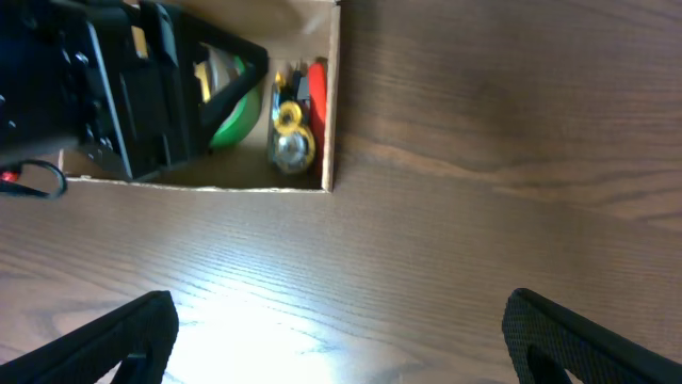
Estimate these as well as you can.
Query: how far away is point (377, 122) from the camera in this shot
Result: 34.0 cm
Query: Of point (143, 96) and point (619, 287), which one is farther from the camera?
Result: point (619, 287)
Query: Is point (141, 322) nearer to the point the photo was taken from than point (372, 27)? Return a boolean.
Result: true
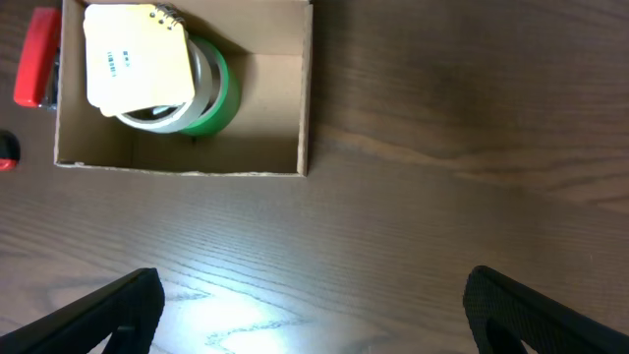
Query: how far away is point (181, 151) from the camera in this shot
Result: 33.8 cm
Query: Of point (212, 57) and point (293, 266), which one is farther from the camera?
Result: point (293, 266)
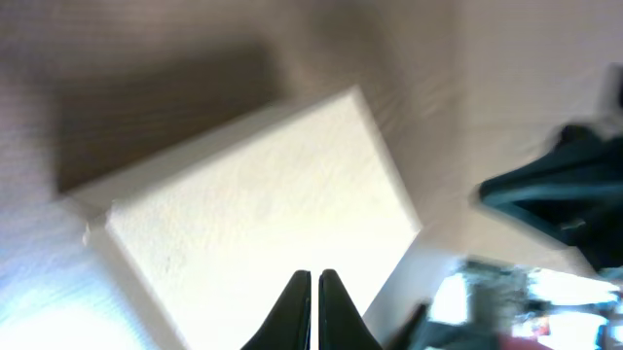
Query: how far away is point (316, 123) from the camera in this shot
Result: 21.9 cm
Query: Of point (119, 140) and point (396, 68), which one is farther from the camera?
Result: point (396, 68)
